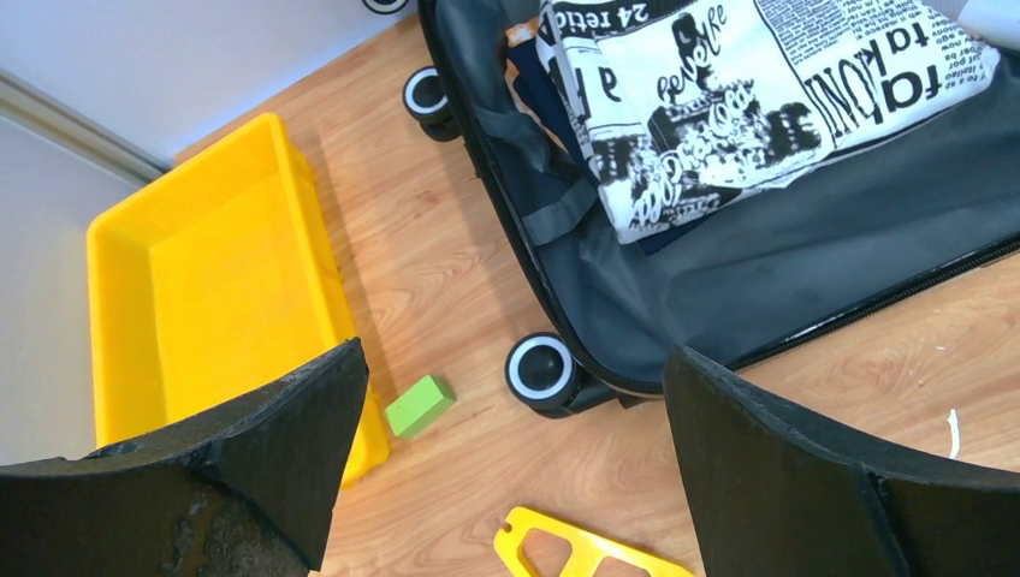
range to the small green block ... 40 cm
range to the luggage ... 32 cm
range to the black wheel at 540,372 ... 36 cm
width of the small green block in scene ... 3 cm
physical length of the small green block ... 5 cm
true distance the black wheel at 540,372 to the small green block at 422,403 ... 11 cm
